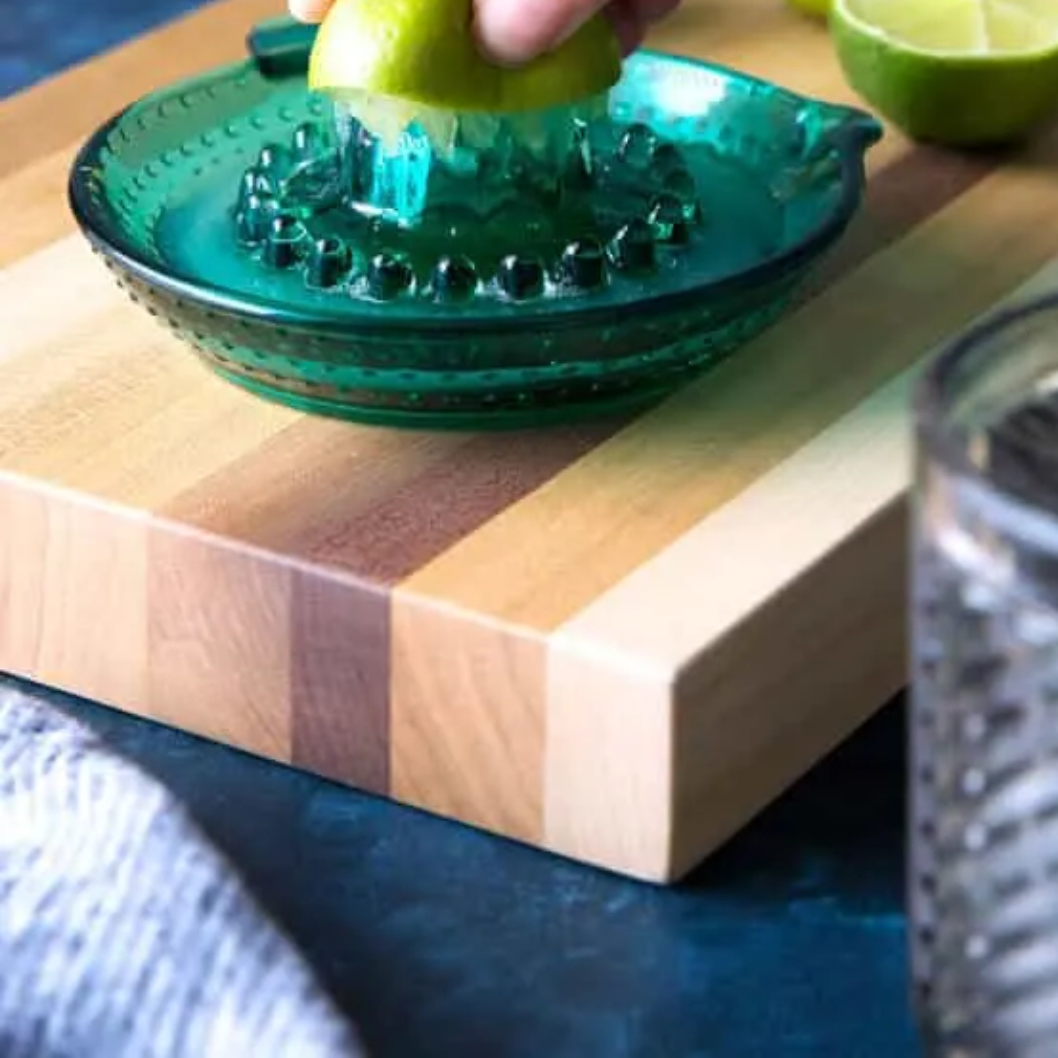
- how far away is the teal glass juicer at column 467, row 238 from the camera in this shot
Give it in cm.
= 85.9
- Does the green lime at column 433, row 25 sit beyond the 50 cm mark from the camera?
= Yes.
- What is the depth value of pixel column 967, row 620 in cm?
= 65.4
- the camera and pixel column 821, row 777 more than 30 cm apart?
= Yes.
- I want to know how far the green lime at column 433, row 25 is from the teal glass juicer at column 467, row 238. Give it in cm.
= 4.8
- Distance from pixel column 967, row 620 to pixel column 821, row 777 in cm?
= 13.9
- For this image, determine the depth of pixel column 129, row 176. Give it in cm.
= 87.6
